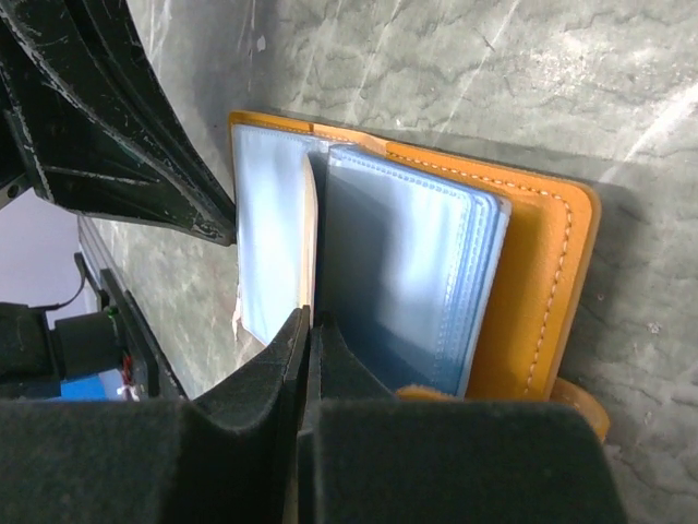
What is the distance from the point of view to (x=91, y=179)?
7.88 inches

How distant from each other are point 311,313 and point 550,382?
65 mm

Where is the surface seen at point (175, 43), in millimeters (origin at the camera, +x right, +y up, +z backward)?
(-100, 125, -265)

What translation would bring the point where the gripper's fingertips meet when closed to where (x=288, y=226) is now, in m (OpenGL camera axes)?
(-0.011, 0.031, -0.022)

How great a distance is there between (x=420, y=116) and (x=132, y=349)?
0.417m

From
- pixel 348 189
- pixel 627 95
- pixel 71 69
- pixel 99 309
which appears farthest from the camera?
pixel 99 309

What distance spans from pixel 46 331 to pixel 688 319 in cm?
49.9

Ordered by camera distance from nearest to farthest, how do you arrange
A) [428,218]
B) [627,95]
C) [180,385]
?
1. [627,95]
2. [428,218]
3. [180,385]

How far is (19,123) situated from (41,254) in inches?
24.24

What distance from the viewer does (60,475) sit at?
29mm

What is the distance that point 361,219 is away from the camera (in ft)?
0.438

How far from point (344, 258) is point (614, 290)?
0.239 feet

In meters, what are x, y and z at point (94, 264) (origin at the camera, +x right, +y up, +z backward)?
(-0.351, -0.004, -0.636)

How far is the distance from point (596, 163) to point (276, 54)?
13.0 cm

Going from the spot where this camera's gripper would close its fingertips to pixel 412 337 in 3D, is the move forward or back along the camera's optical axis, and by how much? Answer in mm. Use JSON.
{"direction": "back", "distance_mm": 27}

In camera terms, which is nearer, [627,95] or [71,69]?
[627,95]

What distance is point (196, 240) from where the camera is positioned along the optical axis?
28.6 cm

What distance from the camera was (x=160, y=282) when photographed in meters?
0.370

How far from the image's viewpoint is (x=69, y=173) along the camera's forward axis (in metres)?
0.191

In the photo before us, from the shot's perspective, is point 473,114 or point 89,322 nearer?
point 473,114

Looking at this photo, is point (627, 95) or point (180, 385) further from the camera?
point (180, 385)

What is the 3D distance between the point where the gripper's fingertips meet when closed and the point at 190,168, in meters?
0.088

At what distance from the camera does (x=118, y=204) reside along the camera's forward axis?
0.682ft

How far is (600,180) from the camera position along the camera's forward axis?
93 millimetres

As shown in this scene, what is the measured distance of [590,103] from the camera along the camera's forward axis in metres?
0.092

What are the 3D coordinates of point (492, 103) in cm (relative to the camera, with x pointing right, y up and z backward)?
(3.3, 3.6, -10.9)

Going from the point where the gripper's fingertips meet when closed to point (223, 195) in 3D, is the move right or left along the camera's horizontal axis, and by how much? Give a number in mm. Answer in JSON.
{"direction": "left", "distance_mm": 43}
